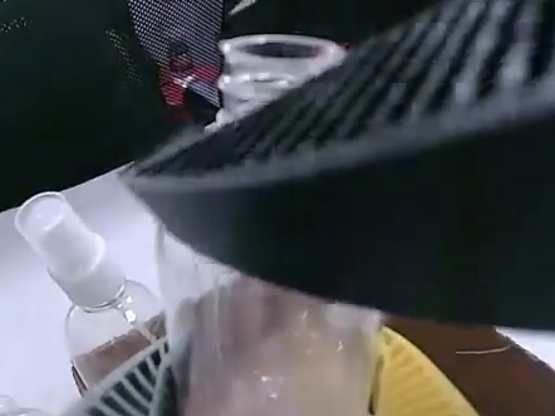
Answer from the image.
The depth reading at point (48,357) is 27.7 cm.
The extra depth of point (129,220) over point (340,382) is 22.0 cm.
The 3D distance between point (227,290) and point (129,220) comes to 24.0 cm.
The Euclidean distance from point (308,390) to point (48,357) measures 19.9 cm.
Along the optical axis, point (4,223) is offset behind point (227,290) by 22.8 cm.
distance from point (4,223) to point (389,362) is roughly 29.6 cm
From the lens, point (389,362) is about 12.4 cm away.
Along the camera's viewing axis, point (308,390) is 12.2 cm out.
